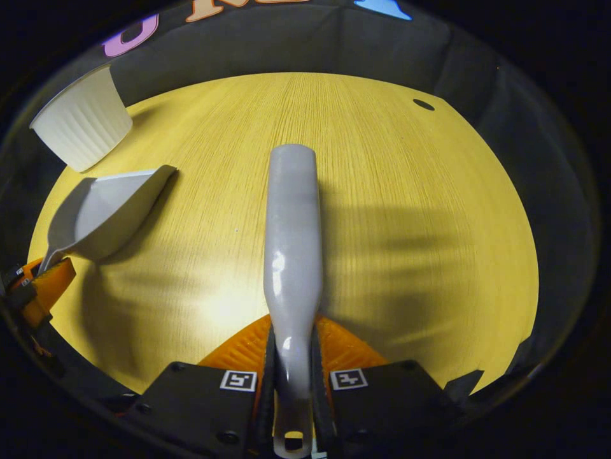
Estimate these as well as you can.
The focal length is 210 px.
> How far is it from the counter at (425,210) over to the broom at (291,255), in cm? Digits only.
18
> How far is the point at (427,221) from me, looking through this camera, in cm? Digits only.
21
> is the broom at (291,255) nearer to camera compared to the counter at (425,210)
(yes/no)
yes
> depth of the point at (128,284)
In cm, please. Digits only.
16
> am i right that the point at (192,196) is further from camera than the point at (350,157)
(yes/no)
no
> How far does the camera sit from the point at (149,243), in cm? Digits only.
18
